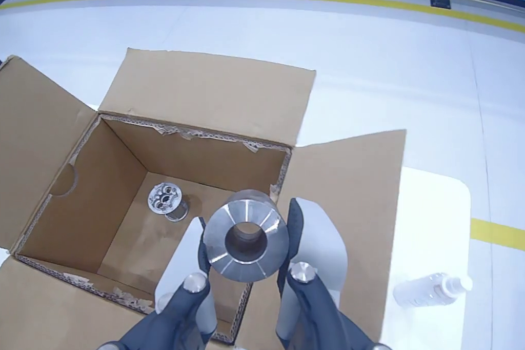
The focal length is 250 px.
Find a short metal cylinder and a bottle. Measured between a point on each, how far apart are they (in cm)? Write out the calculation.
Short metal cylinder: at (164, 199), depth ≈ 42.4 cm
Bottle: at (438, 288), depth ≈ 28.6 cm
Offset in the image plane ≈ 38.6 cm
Depth offset = 42.4 − 28.6 = 13.8 cm
Total distance = √(offset in the image plane² + depth offset²) = √(38.6² + 13.8²) = 41.0 cm
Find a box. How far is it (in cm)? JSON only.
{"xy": [43, 177], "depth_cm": 33.8}
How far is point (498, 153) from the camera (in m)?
1.157
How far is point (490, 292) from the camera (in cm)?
87.7
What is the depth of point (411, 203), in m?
0.433
